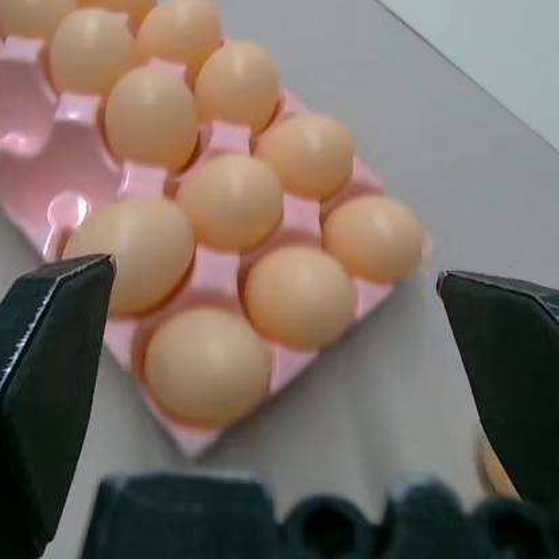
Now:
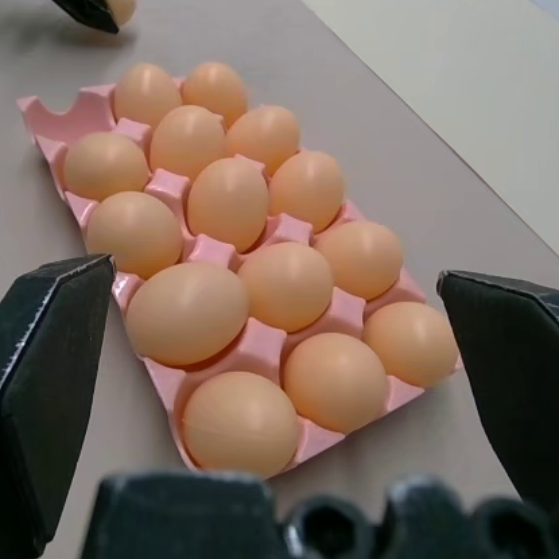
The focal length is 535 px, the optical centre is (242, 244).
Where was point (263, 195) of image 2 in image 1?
[189, 105]
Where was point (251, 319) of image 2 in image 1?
[199, 249]
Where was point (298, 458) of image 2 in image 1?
[273, 387]
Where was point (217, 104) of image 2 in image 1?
[120, 0]
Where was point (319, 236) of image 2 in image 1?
[260, 138]
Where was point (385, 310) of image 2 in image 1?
[342, 208]
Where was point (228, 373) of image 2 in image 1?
[183, 313]
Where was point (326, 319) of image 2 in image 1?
[280, 232]
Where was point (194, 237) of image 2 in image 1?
[120, 167]
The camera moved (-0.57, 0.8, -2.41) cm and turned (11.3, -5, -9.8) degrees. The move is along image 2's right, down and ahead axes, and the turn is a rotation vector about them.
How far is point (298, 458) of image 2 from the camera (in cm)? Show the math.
In image 1: (273, 387)
Lens distortion: small
Without the rotation = (273, 387) rotated by (-11.3, 5, 9.8) degrees = (288, 517)
Disparity in y = 517 - 458 = 59 px
Pixels from centre = 517 - 244 = 273 px
Depth = (focal length * move down - pixels from centre * move ahead) / disparity = (535 * 0.8 - 273 * (-2.41)) / 59 = (428 - (-657.93)) / 59 = 1085.93 / 59 = 18.4 cm
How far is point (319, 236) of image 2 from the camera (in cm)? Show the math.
In image 1: (260, 138)
Lens distortion: small
Without the rotation = (260, 138) rotated by (-11.3, 5, 9.8) degrees = (315, 253)
Disparity in y = 253 - 236 = 17 px
Pixels from centre = 253 - 244 = 9 px
Depth = (focal length * move down - pixels from centre * move ahead) / disparity = (535 * 0.8 - 9 * (-2.41)) / 17 = (428 - (-21.69)) / 17 = 449.69 / 17 = 26.5 cm
